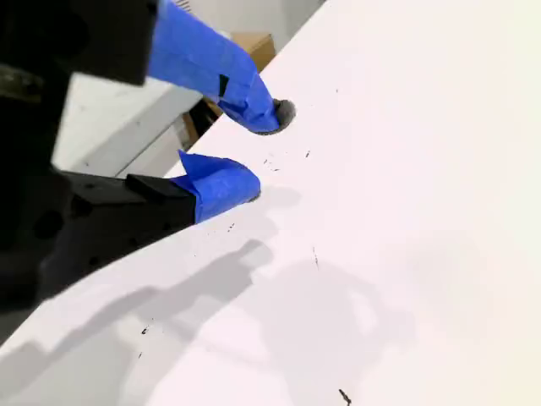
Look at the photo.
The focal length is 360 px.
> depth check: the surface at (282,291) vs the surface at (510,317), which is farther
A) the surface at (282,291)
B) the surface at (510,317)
A
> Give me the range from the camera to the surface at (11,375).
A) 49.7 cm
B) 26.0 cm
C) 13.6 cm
C
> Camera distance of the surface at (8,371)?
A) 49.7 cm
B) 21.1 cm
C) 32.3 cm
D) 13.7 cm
D
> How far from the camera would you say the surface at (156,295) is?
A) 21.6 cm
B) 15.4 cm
B
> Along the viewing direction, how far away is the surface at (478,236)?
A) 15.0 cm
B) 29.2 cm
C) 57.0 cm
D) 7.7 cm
A
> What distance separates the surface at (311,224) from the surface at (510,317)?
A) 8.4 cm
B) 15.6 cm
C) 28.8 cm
A
